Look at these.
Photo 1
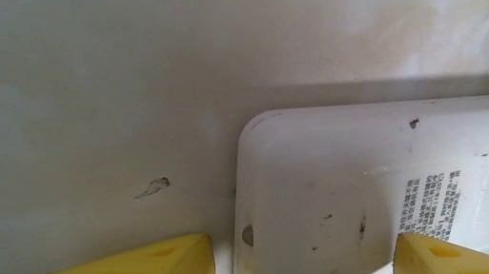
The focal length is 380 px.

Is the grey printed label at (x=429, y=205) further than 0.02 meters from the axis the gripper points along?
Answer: yes
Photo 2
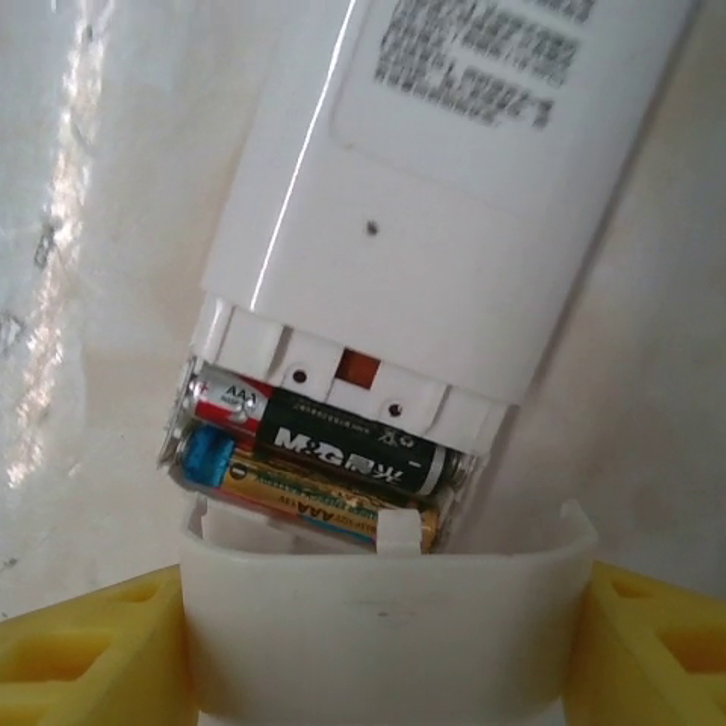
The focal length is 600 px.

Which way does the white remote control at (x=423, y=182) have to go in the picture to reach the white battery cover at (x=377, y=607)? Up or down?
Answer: down
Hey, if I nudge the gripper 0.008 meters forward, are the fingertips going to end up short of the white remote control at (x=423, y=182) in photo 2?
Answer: yes
